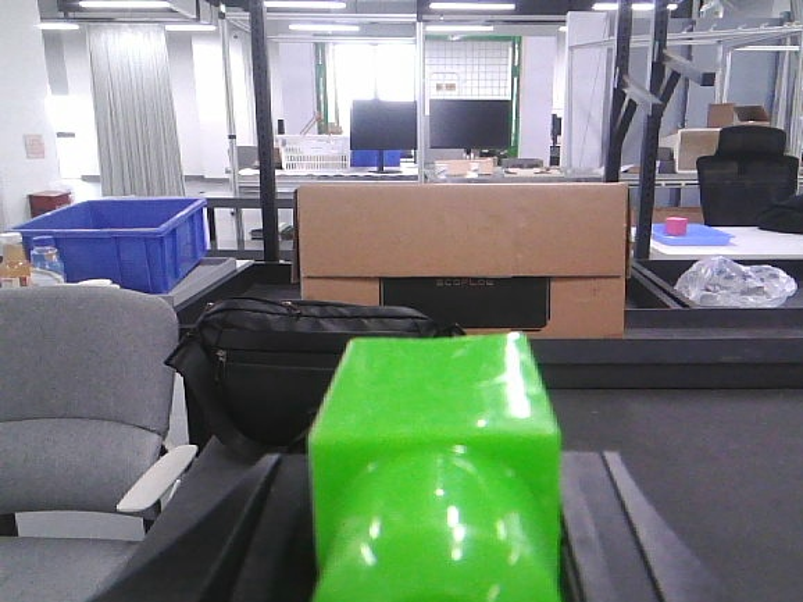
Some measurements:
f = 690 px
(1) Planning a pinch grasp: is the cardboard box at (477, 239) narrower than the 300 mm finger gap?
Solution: yes
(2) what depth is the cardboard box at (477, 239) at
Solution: 940 mm
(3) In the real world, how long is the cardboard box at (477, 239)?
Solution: 448 mm
